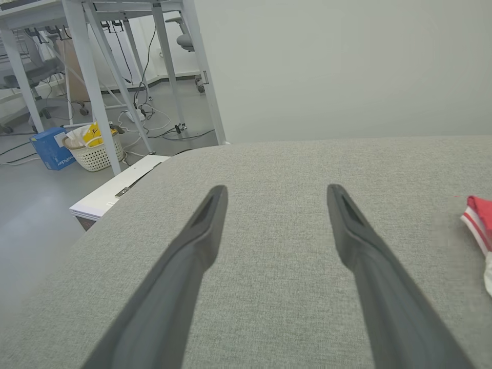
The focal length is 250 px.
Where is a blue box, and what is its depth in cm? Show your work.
Pixel: (56, 157)
Endpoints: (45, 131), (63, 167)
Size in pixels = sqrt((63 - 45)^2 + (167 - 131)^2) = 40 px
Actual size ≈ 22.3 cm
Depth = focal length * actual size / size in pixels = 250 * 22.3 / 40 = 139.4 cm
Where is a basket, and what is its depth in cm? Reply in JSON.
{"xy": [90, 157], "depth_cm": 131.1}
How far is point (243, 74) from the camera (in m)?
0.656
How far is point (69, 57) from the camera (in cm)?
210.7
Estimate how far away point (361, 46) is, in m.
0.557
